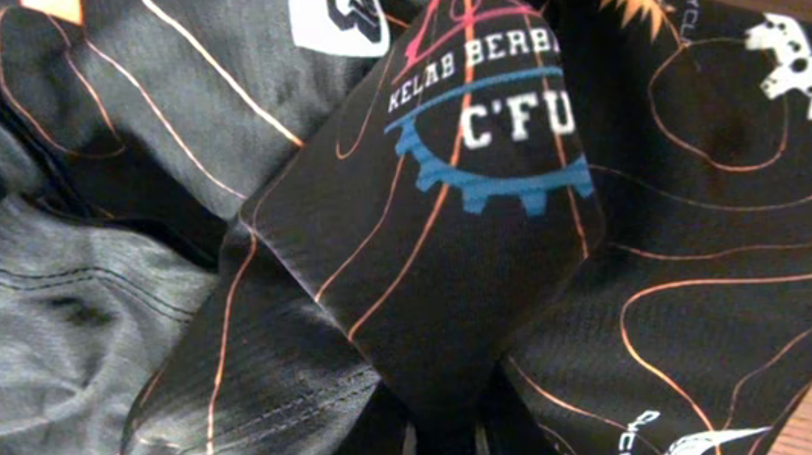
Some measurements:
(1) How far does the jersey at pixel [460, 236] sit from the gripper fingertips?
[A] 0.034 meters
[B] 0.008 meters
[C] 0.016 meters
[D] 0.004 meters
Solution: [A] 0.034 meters
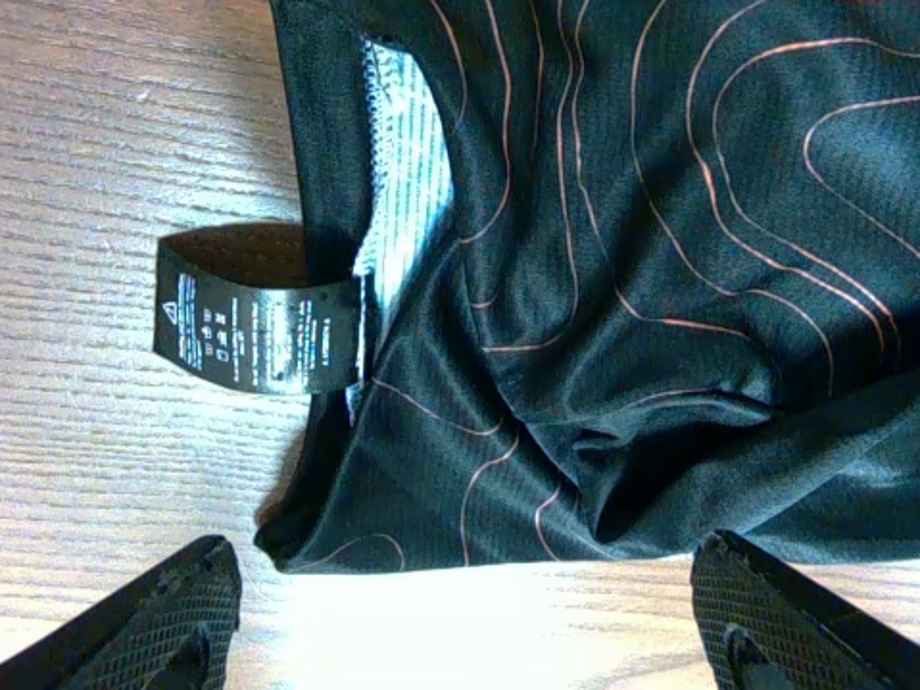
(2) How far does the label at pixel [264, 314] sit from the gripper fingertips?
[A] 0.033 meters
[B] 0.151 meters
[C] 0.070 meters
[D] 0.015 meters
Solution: [C] 0.070 meters
